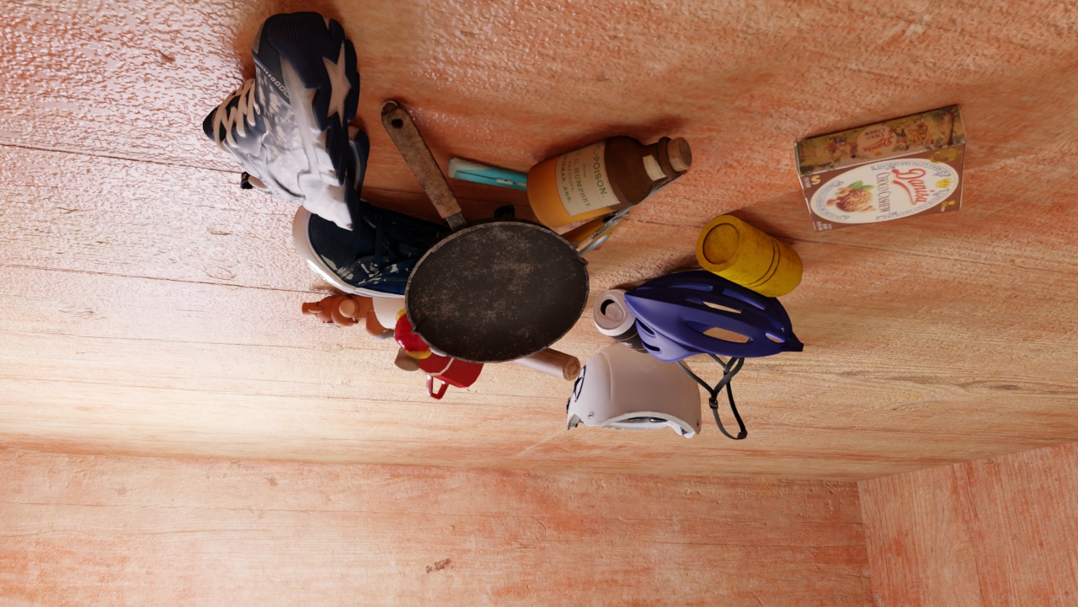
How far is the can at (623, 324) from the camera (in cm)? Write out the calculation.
Endpoints: (617, 288), (640, 352)
Actual span ≈ 10.1 cm
Span in the image = √((640 - 617)² + (352 - 288)²) = 68 px
Focal length ≈ 770 px
Distance from the camera = focal length · actual span / span in the image = 770 · 10.1 / 68 = 114.4 cm
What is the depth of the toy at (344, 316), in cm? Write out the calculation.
Endpoints: (301, 306), (387, 328)
Actual span ≈ 13.1 cm
Span in the image = √((387 - 301)² + (328 - 306)²) = 89 px
Distance from the camera = focal length · actual span / span in the image = 770 · 13.1 / 89 = 113.3 cm
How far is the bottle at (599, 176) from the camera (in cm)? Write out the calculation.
Endpoints: (529, 204), (690, 147)
Actual span ≈ 16.4 cm
Span in the image = √((690 - 529)² + (204 - 147)²) = 171 px
Distance from the camera = focal length · actual span / span in the image = 770 · 16.4 / 171 = 73.8 cm
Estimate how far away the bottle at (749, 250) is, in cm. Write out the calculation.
Endpoints: (699, 233), (801, 279)
Actual span ≈ 13.7 cm
Span in the image = √((801 - 699)² + (279 - 233)²) = 112 px
Distance from the camera = focal length · actual span / span in the image = 770 · 13.7 / 112 = 94.2 cm
